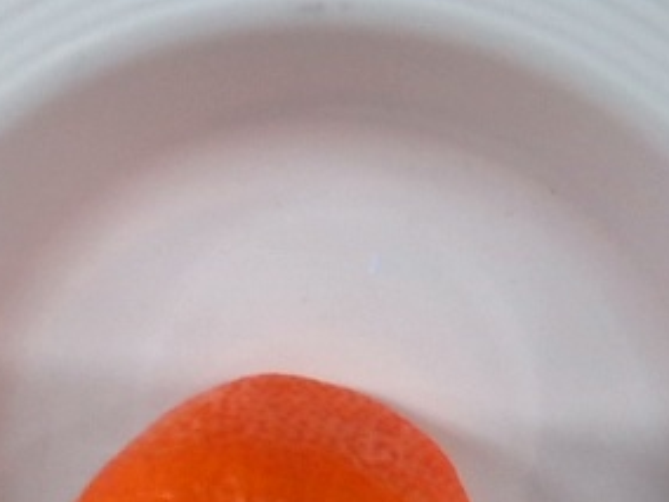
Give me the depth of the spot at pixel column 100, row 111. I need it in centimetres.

14.3 cm

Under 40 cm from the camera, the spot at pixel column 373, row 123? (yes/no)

yes

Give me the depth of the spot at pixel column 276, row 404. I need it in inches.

5.4 in

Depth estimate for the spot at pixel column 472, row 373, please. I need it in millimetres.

157 mm

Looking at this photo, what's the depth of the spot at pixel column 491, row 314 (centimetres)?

15.6 cm

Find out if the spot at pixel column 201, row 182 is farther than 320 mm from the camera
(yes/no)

no

